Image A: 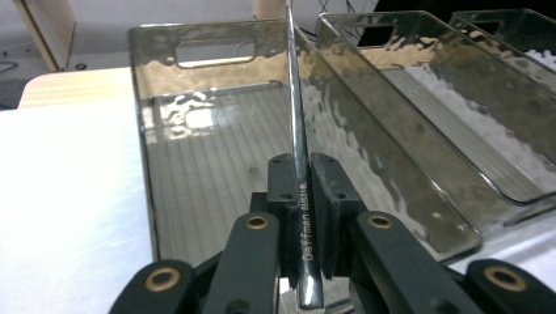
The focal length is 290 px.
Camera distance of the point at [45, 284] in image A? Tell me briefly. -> Estimated at 6.9 inches.
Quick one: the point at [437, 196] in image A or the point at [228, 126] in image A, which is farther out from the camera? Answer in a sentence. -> The point at [228, 126] in image A is deeper.
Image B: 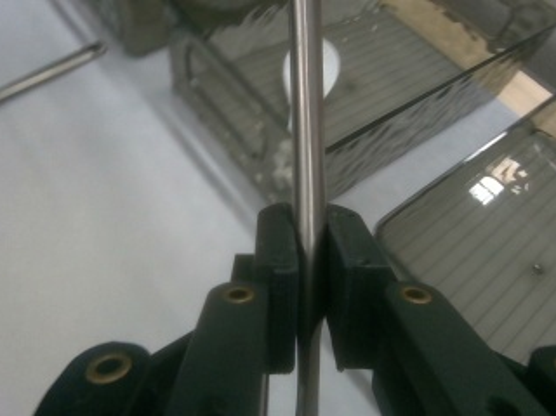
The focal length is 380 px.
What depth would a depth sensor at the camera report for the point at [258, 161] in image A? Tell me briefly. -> About 10.1 inches.
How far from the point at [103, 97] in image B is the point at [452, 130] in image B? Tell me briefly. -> roughly 10.9 inches
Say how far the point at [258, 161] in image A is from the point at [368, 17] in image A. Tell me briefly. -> roughly 9.1 inches
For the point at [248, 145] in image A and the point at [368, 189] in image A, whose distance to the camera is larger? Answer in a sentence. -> The point at [248, 145] in image A is the farther one.
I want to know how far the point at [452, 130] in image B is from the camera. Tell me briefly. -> Roughly 12.4 inches.
